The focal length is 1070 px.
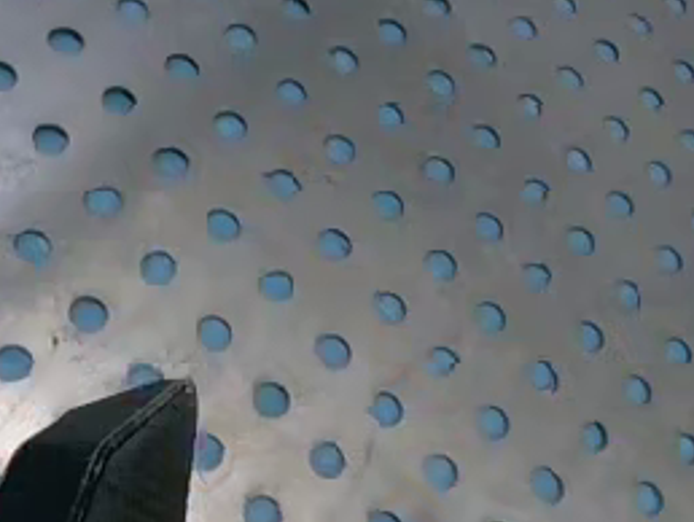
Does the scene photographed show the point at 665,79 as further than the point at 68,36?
Yes

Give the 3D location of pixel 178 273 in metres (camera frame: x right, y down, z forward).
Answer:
(-0.030, 0.002, 0.191)

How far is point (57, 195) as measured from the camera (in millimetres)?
189

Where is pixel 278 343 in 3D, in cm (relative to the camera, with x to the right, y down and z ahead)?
(-1.2, 1.5, 19.2)

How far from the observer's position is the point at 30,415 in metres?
0.172

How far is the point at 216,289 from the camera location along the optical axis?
0.192 metres

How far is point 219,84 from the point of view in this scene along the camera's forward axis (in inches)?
8.29

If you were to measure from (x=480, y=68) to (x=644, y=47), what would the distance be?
0.049 metres

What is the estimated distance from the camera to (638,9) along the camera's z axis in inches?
10.37

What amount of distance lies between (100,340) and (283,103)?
2.49 inches

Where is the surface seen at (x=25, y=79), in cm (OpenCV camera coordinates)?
(-5.9, -3.3, 19.7)

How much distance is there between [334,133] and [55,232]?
0.199 feet

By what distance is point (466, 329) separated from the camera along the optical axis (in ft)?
0.680

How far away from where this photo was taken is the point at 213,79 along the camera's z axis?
0.211 m

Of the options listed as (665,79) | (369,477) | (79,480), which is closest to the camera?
(79,480)

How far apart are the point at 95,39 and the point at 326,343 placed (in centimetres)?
7.4

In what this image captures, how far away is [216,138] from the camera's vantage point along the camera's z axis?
205 mm

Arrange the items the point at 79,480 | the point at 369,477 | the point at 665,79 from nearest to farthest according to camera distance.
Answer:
the point at 79,480, the point at 369,477, the point at 665,79

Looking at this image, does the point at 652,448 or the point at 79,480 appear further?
the point at 652,448

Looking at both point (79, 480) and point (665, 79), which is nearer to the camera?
point (79, 480)

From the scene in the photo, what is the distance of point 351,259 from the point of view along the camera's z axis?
20.4 centimetres
